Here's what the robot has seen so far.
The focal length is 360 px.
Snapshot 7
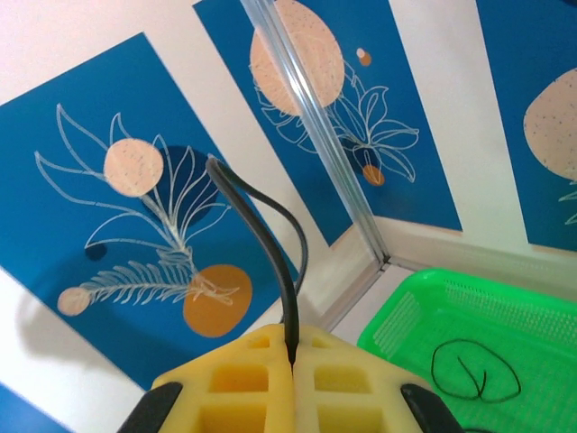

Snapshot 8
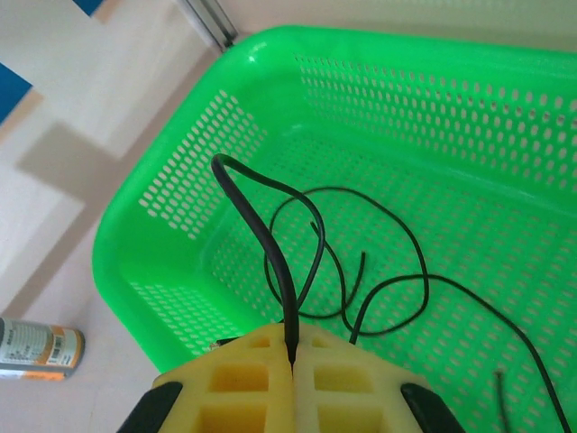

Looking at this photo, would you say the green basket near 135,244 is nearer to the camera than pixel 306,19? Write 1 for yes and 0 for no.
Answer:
1
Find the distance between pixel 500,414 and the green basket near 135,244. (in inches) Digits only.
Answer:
11
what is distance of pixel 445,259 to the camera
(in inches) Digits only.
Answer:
10
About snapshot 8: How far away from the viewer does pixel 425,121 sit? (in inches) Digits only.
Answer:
10
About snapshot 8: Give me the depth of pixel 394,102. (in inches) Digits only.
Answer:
11
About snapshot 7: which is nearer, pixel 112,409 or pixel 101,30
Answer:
pixel 101,30
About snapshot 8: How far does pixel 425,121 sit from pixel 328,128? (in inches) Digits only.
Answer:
4
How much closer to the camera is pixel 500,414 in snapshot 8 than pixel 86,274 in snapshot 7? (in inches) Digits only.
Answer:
16
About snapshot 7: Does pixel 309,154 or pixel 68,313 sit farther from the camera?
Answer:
pixel 309,154
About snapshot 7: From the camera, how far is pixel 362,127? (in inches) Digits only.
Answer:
30
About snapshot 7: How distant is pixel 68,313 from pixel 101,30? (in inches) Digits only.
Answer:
19
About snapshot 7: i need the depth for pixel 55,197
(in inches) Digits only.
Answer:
23
